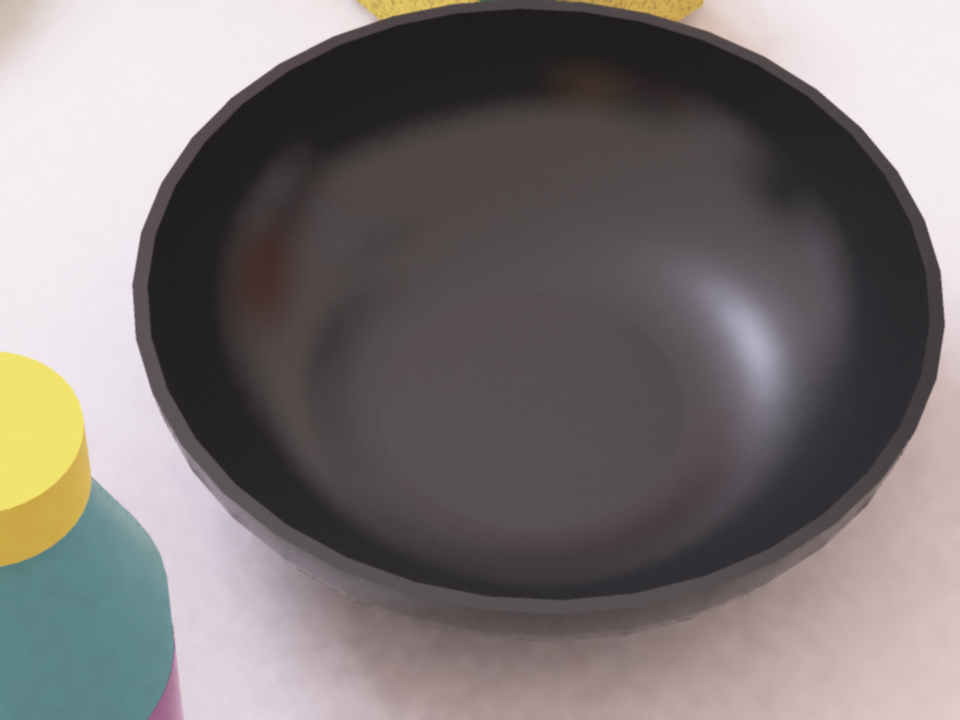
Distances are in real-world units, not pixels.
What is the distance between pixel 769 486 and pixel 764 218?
0.217 ft

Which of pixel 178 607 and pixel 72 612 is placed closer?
pixel 72 612

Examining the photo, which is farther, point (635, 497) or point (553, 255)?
point (553, 255)

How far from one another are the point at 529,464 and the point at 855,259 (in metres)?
0.08

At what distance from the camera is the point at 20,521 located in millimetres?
398

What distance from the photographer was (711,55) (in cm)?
59.9

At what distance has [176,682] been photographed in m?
0.45

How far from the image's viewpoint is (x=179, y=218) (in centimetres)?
57.2

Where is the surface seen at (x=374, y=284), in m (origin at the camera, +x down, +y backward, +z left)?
(-0.016, -0.604, 0.023)

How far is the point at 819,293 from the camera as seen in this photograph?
589 millimetres

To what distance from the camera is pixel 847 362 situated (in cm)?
57.6

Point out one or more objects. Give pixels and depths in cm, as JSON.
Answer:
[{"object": "bowl", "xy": [537, 317], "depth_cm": 60.1}]

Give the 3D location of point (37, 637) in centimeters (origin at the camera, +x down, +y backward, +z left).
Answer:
(4.1, -41.5, 6.5)

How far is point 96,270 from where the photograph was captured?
0.61 m

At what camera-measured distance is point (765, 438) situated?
0.58 meters

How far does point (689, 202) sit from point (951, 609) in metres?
0.11

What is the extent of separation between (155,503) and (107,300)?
5.6cm

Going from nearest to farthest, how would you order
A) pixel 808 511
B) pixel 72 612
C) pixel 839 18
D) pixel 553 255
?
pixel 72 612, pixel 808 511, pixel 553 255, pixel 839 18
